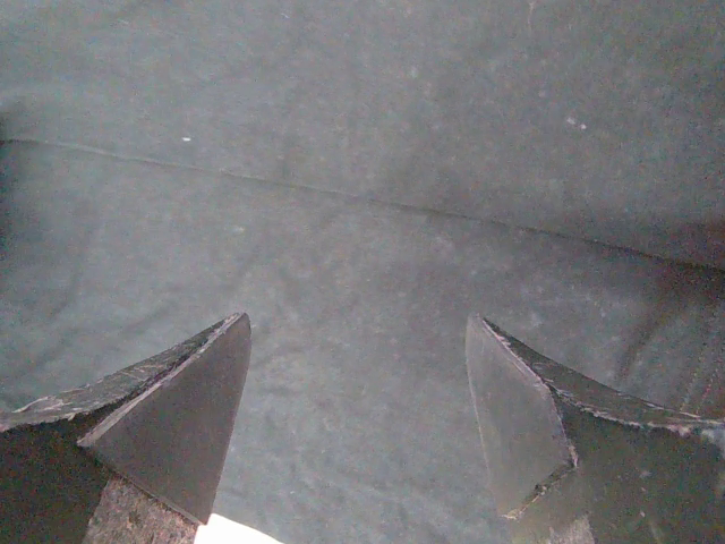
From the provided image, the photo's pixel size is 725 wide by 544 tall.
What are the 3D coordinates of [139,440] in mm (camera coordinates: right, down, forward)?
(-42, 31, 80)

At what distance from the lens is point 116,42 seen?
0.219m

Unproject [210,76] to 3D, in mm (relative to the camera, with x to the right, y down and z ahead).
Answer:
(-77, -92, 210)

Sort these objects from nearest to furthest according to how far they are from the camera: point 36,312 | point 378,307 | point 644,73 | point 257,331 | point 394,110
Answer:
point 644,73, point 394,110, point 378,307, point 257,331, point 36,312

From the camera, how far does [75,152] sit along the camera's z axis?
248 mm

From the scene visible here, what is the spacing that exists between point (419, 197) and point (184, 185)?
125 millimetres

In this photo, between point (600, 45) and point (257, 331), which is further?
point (257, 331)

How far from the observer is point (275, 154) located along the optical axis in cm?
21.1

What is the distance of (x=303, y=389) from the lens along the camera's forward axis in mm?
252

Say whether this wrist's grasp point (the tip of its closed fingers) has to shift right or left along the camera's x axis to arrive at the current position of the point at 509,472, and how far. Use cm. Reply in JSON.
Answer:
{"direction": "right", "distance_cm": 3.7}

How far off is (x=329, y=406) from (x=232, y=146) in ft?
0.483

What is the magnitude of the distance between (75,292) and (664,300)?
12.91 inches

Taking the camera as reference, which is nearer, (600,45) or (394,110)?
(600,45)

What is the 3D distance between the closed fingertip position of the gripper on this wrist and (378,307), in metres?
0.072

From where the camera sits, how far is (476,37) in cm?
17.1

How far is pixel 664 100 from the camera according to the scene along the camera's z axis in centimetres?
15.9

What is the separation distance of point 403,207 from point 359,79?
0.058 metres

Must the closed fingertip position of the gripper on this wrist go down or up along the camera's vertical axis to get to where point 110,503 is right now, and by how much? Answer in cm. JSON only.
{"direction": "down", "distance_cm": 2.0}

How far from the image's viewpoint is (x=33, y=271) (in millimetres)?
291

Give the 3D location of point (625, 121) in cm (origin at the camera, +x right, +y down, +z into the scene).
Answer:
(9.5, -5.5, 16.5)

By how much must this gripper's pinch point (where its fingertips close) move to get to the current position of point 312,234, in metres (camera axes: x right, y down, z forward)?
(-0.024, -0.036, 0.069)

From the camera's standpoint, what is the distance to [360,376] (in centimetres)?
23.7

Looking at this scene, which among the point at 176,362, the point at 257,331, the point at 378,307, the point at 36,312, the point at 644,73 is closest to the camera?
the point at 176,362

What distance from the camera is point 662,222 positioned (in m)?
0.171

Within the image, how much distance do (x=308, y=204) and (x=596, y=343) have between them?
0.475ft

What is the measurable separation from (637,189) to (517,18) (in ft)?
0.261

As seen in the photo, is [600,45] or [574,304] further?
[574,304]
